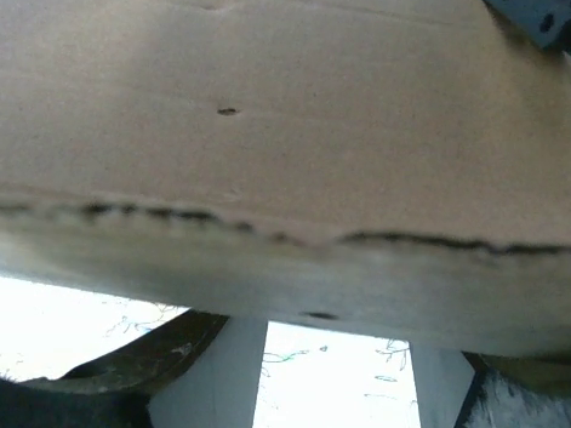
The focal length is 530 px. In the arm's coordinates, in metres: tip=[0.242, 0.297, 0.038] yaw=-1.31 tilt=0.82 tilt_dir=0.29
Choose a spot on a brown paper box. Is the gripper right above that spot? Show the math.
Brown paper box: pixel (186, 127)
Going straight down, the gripper lands at: (340, 260)
Offset right in the picture ≈ -0.018 m
Offset up in the picture ≈ 0.034 m
Picture right, in the arm's axes = (cos(yaw), sin(yaw)) = (cos(-1.31), sin(-1.31)) = (0.258, -0.966)
Picture up, in the arm's axes = (-sin(yaw), cos(yaw)) = (0.966, 0.258)
Move = offset right × picture right + offset up × picture up = -0.018 × (0.258, -0.966) + 0.034 × (0.966, 0.258) = (0.028, 0.026) m
Goal = tip + move = (0.242, 0.297) + (0.028, 0.026) = (0.270, 0.323) m
Distance to move = √(0.028² + 0.026²) = 0.038 m
Lined up (within 0.02 m)? 0.038 ≥ 0.02, so no
